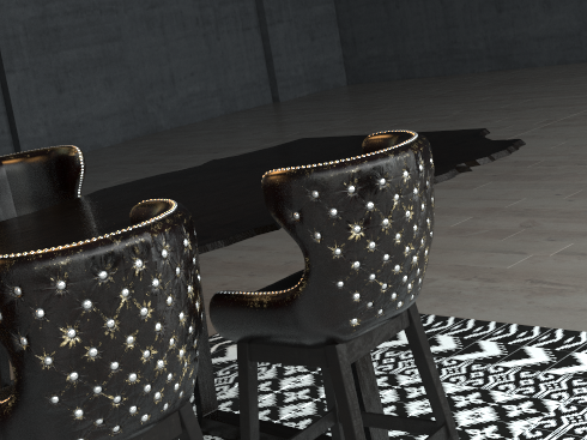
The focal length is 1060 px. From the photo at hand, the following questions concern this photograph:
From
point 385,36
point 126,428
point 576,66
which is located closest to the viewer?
point 126,428

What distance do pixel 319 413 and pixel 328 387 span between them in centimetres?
87

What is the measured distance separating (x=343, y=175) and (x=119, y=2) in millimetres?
13256

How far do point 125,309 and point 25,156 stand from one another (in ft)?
6.78

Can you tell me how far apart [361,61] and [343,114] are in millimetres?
4396

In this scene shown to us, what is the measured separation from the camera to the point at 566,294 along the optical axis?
4.78 meters

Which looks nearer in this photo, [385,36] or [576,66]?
[576,66]

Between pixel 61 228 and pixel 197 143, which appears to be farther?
pixel 197 143

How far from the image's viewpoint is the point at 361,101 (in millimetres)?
14946

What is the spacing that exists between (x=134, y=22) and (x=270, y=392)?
38.7 ft

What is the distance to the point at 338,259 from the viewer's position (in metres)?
2.41

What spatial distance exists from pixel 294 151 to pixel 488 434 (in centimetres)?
124

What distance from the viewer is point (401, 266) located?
2.50m

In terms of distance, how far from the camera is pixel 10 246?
3.02 metres

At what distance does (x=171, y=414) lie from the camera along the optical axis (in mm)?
2208

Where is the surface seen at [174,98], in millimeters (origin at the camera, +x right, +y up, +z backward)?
(-1781, 1807, -15758)

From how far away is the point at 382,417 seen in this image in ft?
9.77

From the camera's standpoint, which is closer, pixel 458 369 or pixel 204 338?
pixel 204 338

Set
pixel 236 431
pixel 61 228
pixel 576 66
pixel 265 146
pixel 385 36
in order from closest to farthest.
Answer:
pixel 61 228, pixel 236 431, pixel 265 146, pixel 576 66, pixel 385 36

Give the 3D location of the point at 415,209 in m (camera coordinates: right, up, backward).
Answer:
(0.28, 0.03, -2.49)

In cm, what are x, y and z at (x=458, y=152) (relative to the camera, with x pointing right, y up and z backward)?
(51, 21, -331)

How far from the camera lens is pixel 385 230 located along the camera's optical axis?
7.97 feet

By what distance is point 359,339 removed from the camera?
2.59 metres
